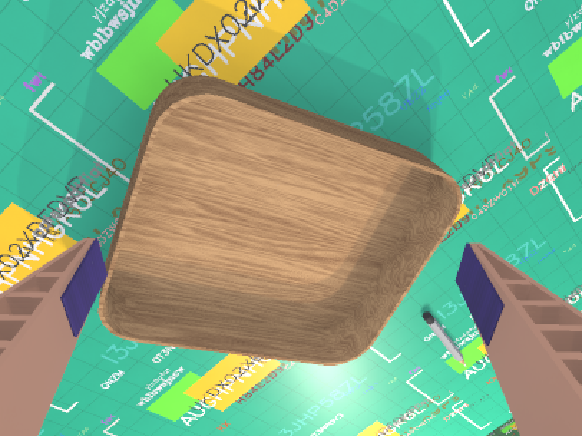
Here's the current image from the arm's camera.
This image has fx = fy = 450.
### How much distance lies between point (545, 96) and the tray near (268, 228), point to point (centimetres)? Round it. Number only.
27

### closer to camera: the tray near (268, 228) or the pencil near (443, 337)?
tray

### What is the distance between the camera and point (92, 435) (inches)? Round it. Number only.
19

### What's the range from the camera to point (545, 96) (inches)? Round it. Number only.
16

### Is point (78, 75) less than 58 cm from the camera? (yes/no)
yes

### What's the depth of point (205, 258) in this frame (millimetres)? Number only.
402

